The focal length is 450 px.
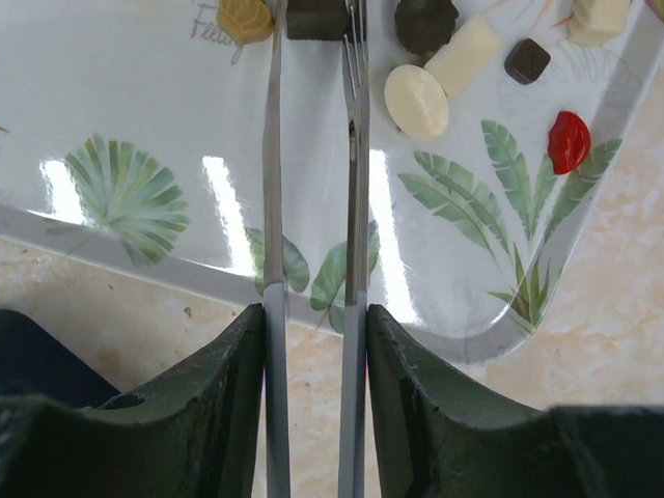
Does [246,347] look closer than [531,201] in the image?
Yes

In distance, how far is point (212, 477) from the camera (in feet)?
0.233

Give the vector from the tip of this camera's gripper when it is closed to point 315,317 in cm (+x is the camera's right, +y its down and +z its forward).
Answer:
(-0.5, 1.8, 10.6)

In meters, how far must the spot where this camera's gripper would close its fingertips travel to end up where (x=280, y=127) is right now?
0.119

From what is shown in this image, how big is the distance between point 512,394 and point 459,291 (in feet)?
0.275

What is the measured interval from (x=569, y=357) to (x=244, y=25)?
0.268 meters

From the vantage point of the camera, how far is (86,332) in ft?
0.833

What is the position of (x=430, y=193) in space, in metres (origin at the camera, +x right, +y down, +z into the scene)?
(0.054, -0.030, 0.246)

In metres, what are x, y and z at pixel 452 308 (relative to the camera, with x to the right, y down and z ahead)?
(0.071, 0.035, 0.264)

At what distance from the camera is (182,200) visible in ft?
0.772

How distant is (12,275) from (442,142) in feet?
0.805

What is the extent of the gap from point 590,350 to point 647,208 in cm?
9.4

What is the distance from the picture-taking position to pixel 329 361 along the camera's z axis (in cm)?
27.0

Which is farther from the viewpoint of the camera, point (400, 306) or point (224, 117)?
point (400, 306)

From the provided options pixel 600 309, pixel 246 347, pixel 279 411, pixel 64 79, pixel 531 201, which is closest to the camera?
pixel 246 347

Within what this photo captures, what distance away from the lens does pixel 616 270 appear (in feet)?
0.894

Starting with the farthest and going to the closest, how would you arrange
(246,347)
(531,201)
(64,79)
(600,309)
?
(600,309) → (531,201) → (64,79) → (246,347)

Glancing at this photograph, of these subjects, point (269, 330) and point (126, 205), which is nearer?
point (269, 330)

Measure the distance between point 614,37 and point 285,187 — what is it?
0.629 feet

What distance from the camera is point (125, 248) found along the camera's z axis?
0.778 feet

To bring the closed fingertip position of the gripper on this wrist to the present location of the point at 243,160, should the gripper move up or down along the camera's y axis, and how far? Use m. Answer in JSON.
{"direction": "up", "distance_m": 0.067}

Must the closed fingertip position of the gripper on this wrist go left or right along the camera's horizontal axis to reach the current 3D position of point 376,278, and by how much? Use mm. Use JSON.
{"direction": "right", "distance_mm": 29}

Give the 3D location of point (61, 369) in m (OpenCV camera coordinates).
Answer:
(-0.147, 0.065, 0.240)

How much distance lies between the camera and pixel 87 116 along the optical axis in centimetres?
22.2

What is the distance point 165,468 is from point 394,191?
20.7 cm

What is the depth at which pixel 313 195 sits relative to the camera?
0.241m

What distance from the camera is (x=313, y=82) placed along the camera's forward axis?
0.227 meters
